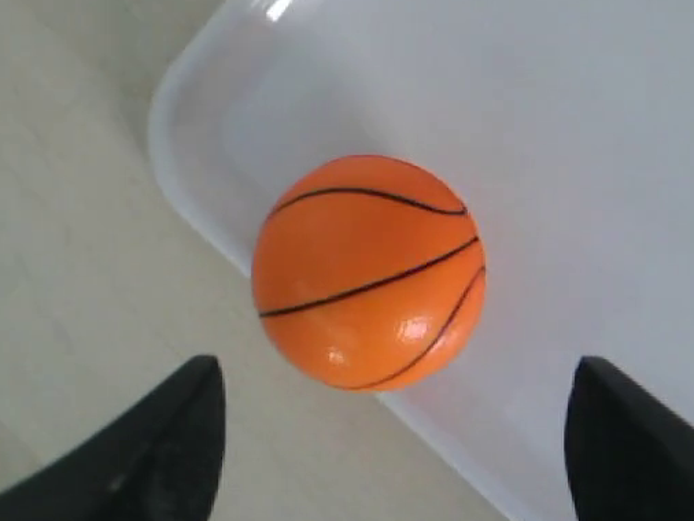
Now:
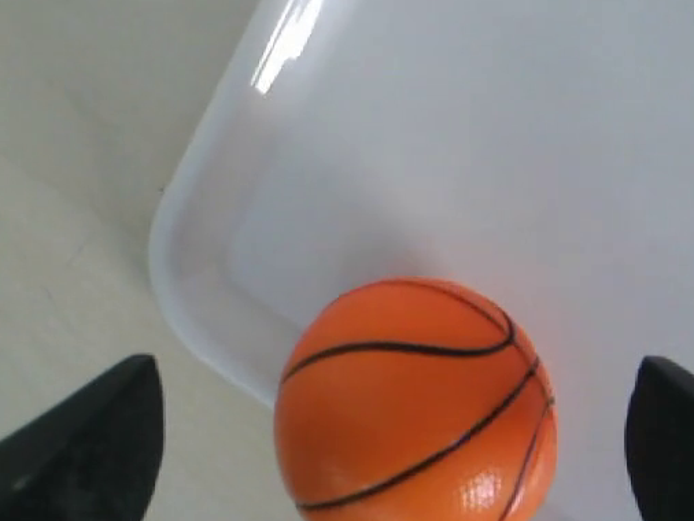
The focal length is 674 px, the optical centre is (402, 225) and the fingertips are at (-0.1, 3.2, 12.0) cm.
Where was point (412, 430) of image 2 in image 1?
[374, 257]
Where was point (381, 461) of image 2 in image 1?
[343, 278]
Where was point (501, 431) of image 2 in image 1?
[444, 274]
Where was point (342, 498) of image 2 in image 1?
[302, 305]
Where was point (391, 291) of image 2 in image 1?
[373, 160]
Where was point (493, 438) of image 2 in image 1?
[436, 277]
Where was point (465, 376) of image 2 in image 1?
[424, 224]
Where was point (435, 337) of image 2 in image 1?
[405, 193]
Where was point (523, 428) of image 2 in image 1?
[460, 278]
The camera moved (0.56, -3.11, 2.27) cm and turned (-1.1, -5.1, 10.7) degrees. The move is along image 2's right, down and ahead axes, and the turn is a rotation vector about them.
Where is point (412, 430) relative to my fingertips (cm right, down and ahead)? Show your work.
Same point in image 1: (374, 257)
Lens distortion: small
With the camera's turn undone = (374, 257) rotated by (1.1, 5.1, -10.7) degrees = (439, 243)
Disparity in y = 243 − 430 = -187 px
Pixels from centre = 243 − 225 = 18 px
Depth = (focal length × move down − pixels from centre × move ahead) / disparity = (674 × (-3.11) − 18 × 2.27) / (-187) = (-2096.14 − 40.86) / (-187) = -2137 / (-187) = 11.4 cm
Right of the camera = (x − centre x) × depth / focal length = (412 − 402) × 11.4 / 674 = 0.2 cm
Down from the camera = (y − centre y) × depth / focal length = (430 − 225) × 11.4 / 674 = 3.5 cm
Offset = (right, down, depth) − fingertips = (0.2, 3.5, 11.4) − (-0.1, 3.2, 12.0) = (0.3, 0.3, -0.6) cm
Is that point where the fingertips would close? yes
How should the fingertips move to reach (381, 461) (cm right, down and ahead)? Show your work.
Same point in image 1: (343, 278)
Lens distortion: small
With the camera's turn undone = (343, 278) rotated by (1.1, 5.1, -10.7) degrees = (412, 269)
Disparity in y = 269 − 461 = -192 px
Pixels from centre = 269 − 225 = 44 px
Depth = (focal length × move down − pixels from centre × move ahead) / disparity = (674 × (-3.11) − 44 × 2.27) / (-192) = (-2096.14 − 99.88) / (-192) = -2196.02 / (-192) = 11.4 cm
Right of the camera = (x − centre x) × depth / focal length = (381 − 402) × 11.4 / 674 = -0.4 cm
Down from the camera = (y − centre y) × depth / focal length = (461 − 225) × 11.4 / 674 = 4.0 cm
Offset = (right, down, depth) − fingertips = (-0.4, 4.0, 11.4) − (-0.1, 3.2, 12.0) = (-0.3, 0.8, -0.6) cm
Is that point where the fingertips would close? yes
